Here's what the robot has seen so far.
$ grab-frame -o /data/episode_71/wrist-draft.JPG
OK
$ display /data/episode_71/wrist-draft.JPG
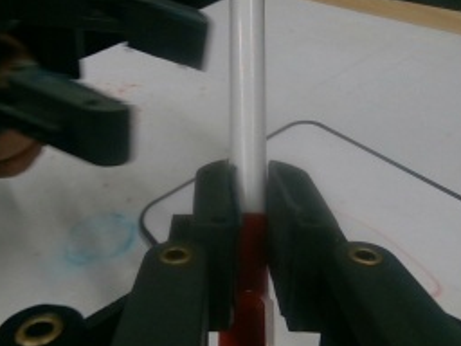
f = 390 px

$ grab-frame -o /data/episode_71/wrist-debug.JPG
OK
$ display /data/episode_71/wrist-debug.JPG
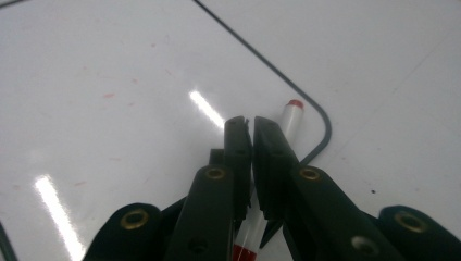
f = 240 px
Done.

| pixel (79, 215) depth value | 10.3 centimeters. |
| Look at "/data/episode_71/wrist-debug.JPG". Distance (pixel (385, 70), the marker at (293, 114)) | 9.3 centimeters. |
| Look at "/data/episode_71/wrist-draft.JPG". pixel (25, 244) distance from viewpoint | 25.9 centimeters. |
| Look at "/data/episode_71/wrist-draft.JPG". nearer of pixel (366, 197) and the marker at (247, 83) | The marker at (247, 83). |
